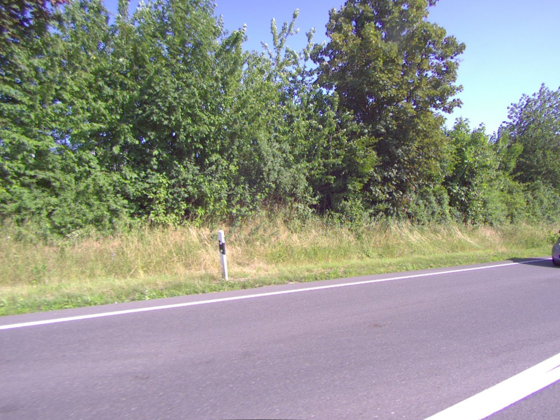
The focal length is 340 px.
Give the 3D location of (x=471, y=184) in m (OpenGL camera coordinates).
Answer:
(10.11, 1.31, -18.78)

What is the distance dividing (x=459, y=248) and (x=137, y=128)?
13.4 meters

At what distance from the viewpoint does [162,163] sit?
1017cm

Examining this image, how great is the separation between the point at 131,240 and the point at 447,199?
1640cm

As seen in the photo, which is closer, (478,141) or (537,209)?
(478,141)

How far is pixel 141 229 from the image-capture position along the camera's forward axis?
948 centimetres

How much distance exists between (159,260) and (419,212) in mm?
12008

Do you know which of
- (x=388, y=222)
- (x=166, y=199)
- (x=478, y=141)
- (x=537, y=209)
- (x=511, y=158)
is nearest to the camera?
(x=166, y=199)

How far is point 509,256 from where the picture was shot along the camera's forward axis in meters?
13.3

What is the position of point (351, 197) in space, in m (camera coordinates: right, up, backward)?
(2.97, 0.50, -14.48)

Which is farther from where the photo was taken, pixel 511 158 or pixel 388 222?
pixel 511 158

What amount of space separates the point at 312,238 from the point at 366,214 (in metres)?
3.88

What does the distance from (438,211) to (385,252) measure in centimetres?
669

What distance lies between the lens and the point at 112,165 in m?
10.1

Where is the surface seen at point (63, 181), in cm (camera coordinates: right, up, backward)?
(-559, 71, -863)

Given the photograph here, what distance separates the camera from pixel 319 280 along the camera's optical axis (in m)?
7.69

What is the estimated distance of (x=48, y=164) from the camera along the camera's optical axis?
27.4ft

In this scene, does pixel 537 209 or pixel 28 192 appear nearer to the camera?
pixel 28 192

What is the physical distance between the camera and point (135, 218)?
9.61m

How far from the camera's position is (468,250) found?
14485mm

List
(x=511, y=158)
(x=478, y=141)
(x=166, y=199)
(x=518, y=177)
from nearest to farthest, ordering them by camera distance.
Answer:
(x=166, y=199) → (x=478, y=141) → (x=511, y=158) → (x=518, y=177)

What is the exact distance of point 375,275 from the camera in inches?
332

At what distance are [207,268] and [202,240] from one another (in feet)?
9.13
